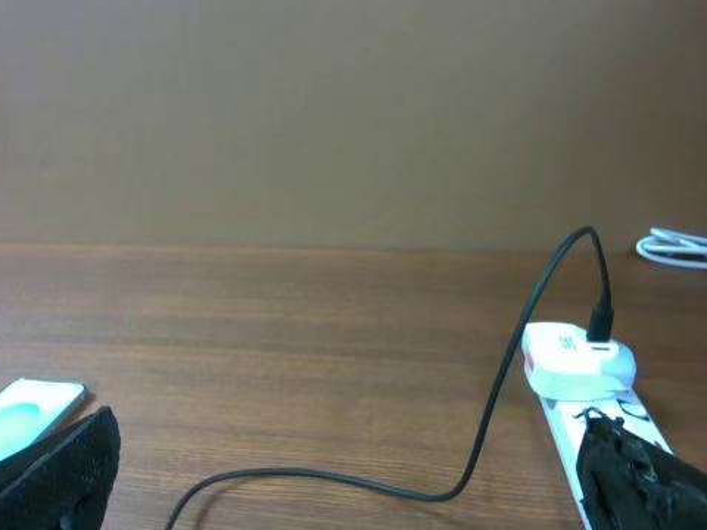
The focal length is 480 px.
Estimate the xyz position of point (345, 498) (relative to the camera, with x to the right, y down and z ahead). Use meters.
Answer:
(-0.005, 0.145, 0.296)

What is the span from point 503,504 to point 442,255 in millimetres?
367

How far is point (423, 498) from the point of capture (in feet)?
0.965

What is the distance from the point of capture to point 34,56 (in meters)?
0.568

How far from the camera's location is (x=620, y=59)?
1.741 ft

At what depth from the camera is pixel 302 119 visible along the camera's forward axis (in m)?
0.581

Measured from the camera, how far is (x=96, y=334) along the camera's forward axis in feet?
1.523

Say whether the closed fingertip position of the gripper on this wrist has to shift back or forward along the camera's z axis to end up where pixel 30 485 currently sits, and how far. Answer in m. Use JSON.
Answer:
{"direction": "back", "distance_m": 0.026}

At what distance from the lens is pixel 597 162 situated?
22.88 inches

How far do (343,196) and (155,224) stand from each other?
265 millimetres

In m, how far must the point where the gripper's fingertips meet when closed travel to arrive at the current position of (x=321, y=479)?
0.239

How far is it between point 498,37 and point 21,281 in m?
0.626

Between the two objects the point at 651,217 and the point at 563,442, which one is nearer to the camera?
the point at 563,442

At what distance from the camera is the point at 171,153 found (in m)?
0.610

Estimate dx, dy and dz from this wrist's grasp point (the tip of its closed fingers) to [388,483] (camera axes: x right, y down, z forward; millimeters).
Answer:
(23, 105, 210)

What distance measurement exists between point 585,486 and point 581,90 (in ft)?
1.830

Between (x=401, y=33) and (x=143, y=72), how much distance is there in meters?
0.309

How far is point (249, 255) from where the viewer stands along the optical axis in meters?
0.627

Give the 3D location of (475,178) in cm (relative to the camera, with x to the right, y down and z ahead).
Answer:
(15.2, -10.8, 59.9)

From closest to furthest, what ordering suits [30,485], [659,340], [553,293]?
[30,485], [659,340], [553,293]

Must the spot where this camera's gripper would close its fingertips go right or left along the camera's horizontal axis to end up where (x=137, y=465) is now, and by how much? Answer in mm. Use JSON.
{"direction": "left", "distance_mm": 144}

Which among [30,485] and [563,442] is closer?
[30,485]

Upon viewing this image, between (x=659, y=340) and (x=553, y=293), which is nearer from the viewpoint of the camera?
(x=659, y=340)

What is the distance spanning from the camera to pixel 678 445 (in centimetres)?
33.1

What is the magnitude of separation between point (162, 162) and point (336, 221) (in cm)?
23.8

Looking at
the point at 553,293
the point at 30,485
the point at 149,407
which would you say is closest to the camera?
the point at 30,485

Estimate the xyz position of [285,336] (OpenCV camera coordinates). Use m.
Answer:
(-0.066, 0.068, 0.458)
